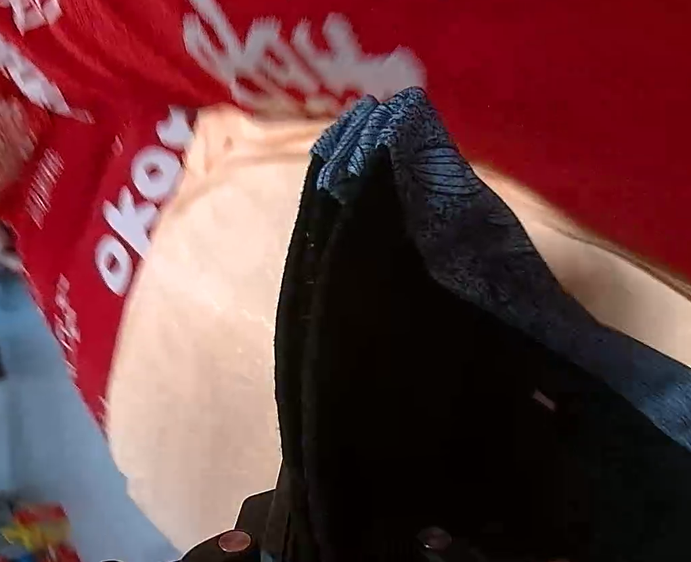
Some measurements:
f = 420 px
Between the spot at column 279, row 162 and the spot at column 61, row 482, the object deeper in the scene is the spot at column 61, row 482.
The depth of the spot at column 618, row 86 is 11cm.
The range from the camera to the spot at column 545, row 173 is 20cm.
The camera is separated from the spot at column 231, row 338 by 37cm.
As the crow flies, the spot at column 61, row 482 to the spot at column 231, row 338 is 239cm.
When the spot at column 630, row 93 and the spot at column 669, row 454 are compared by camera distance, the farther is the spot at column 669, row 454.
